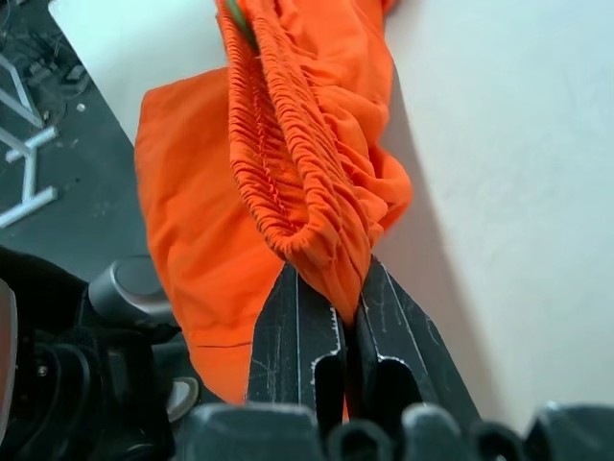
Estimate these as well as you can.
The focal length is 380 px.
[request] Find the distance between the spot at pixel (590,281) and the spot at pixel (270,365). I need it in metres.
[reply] Around 0.205 metres
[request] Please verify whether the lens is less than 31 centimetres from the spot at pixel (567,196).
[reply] Yes
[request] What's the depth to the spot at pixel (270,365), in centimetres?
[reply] Around 5.9 centimetres
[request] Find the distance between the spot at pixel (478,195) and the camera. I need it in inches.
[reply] Around 9.2 inches
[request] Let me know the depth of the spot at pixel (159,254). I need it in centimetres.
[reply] Around 23.1 centimetres
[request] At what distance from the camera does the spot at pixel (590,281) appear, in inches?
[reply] Around 7.6 inches
